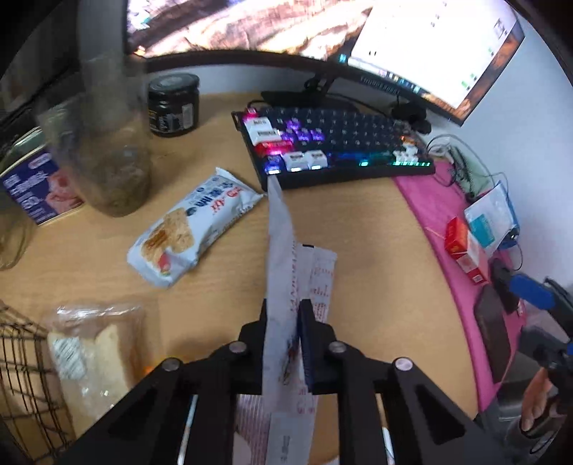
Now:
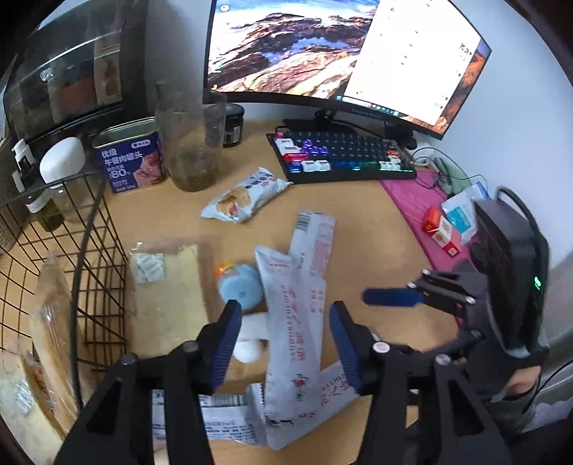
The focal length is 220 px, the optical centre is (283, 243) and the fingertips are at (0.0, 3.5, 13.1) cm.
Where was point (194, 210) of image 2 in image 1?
[120, 250]
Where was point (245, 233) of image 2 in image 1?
[191, 290]
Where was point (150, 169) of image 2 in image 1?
[64, 190]
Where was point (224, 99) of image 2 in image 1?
[141, 73]
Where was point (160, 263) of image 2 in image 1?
[78, 354]
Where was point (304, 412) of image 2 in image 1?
out of view
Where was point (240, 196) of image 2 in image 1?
[175, 234]
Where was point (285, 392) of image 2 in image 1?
out of view
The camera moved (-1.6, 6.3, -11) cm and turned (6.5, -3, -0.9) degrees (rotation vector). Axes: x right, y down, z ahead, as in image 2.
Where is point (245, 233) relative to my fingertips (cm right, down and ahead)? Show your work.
Match in image 1: (191, 290)
Lens distortion: small
Corrected for the turn = (191, 290) rotated by (-6.5, 3, 0.9) degrees = (201, 314)
Parallax in y = 314 - 233 = 81 px
Pixels from centre = 314 - 243 = 71 px
Depth = (focal length × move down - pixels from centre × move ahead) / parallax = (220 × 6.3 - 71 × (-11)) / 81 = (1386 - (-781)) / 81 = 2167 / 81 = 26.8 cm
Right of the camera = (x - centre x) × depth / focal length = (245 - 283) × 26.8 / 220 = -4.6 cm
Down from the camera = (y - centre y) × depth / focal length = (233 - 243) × 26.8 / 220 = -1.2 cm
Offset = (right, down, depth) - fingertips = (-4.6, -1.2, 26.8) - (0.0, 3.5, 13.1) = (-4.6, -4.7, 13.7) cm
Is that point where the fingertips would close? no
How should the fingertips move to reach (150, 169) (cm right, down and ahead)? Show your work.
Match in image 1: (64, 190)
Lens distortion: too large to triangulate
Depth ≈ 24.6 cm
Right of the camera ≈ -18.0 cm
Down from the camera ≈ -10.0 cm
Offset = (right, down, depth) - fingertips = (-18.0, -10.0, 24.6) - (0.0, 3.5, 13.1) = (-18.0, -13.5, 11.5) cm
Is that point where the fingertips would close? no
